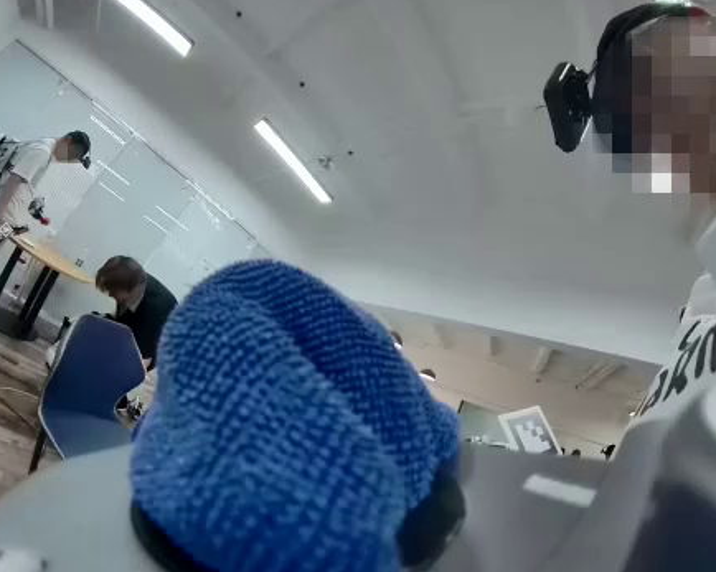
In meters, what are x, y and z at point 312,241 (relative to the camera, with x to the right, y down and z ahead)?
(-0.811, -0.825, 4.482)

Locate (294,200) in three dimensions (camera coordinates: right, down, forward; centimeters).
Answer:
(-101.0, -144.3, 392.9)

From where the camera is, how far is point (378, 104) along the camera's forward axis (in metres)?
2.51

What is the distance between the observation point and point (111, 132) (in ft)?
5.49

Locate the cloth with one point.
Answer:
[284,487]

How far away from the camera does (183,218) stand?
2.60 metres

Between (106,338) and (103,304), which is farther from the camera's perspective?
(103,304)

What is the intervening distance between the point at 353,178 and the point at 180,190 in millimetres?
2377

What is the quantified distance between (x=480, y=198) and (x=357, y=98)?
192.3 centimetres

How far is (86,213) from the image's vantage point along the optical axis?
5.313ft

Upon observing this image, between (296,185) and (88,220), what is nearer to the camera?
(88,220)

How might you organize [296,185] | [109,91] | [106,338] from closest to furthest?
[106,338] < [109,91] < [296,185]

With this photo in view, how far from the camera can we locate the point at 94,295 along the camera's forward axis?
1.79 meters

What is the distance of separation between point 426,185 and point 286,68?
2.22m

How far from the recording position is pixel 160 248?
240.5 centimetres

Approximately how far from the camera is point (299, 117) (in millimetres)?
2802

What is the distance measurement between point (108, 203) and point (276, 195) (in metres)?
2.45

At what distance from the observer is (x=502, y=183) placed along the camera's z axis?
9.263 feet
